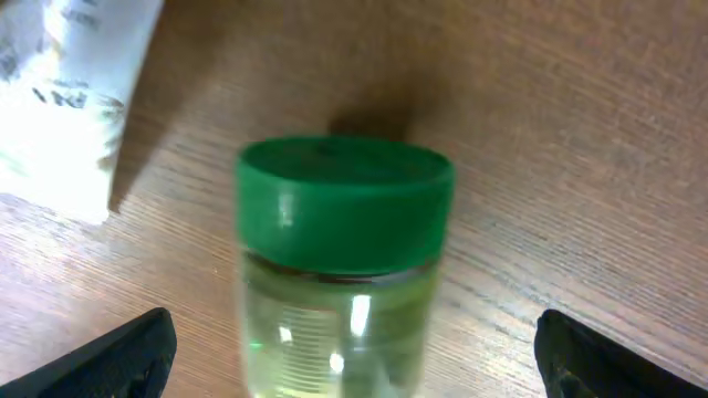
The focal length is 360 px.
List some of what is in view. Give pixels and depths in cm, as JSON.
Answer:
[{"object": "green-lidded jar", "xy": [343, 205], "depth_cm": 9.0}]

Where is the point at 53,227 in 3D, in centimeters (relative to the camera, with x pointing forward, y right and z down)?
(17.6, -14.7, 1.5)

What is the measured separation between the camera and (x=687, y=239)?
5.48 inches

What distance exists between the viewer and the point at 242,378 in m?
0.194

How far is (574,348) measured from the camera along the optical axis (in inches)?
3.06

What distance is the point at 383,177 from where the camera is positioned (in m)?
0.099

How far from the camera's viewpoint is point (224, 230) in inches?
6.47

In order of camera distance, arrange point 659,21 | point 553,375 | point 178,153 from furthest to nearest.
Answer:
point 178,153
point 659,21
point 553,375

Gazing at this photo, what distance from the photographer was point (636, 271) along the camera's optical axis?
14.6cm

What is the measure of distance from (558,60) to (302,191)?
102mm

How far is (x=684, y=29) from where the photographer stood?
117 mm

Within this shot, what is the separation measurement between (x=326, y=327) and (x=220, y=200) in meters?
0.087

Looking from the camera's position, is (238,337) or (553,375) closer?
(553,375)

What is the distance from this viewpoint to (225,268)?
17.1 cm

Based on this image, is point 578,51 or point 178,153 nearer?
point 578,51

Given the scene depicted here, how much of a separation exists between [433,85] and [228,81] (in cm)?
7.9

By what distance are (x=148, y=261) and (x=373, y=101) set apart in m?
0.133

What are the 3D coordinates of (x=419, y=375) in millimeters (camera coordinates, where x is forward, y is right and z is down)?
(175, 34, 87)
